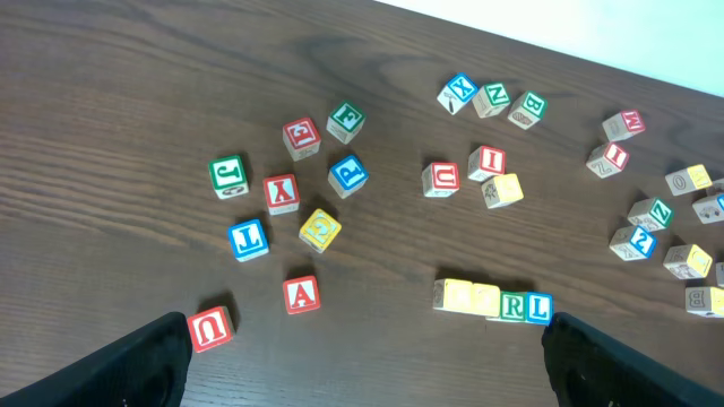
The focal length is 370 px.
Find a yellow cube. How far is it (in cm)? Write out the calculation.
Location: (487, 293)
Edge pixels: (485, 315), (487, 285)
Size in the image = √((487 − 485)² + (315 − 285)²) = 30 px
Physical size ≈ 3.0 cm
Distance = focal length × physical size / size in the image = 370 × 3.0 / 30 = 37.0 cm
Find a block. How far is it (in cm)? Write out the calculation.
Location: (320, 230)
Edge pixels: (308, 245), (330, 216)
Size in the image = √((330 − 308)² + (245 − 216)²) = 36 px
Physical size ≈ 3.5 cm
Distance = focal length × physical size / size in the image = 370 × 3.5 / 36 = 36.0 cm
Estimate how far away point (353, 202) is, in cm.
39.9
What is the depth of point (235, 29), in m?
0.424
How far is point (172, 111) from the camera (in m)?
0.385
